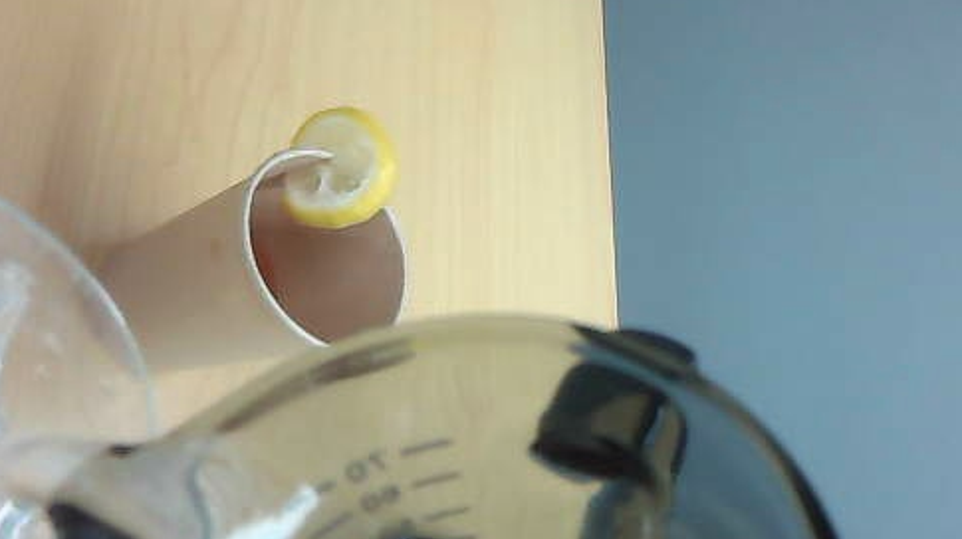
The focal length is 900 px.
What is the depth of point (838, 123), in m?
1.82
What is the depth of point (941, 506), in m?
1.43
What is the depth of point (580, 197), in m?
0.70
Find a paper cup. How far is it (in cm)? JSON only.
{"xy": [231, 284], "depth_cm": 28.7}
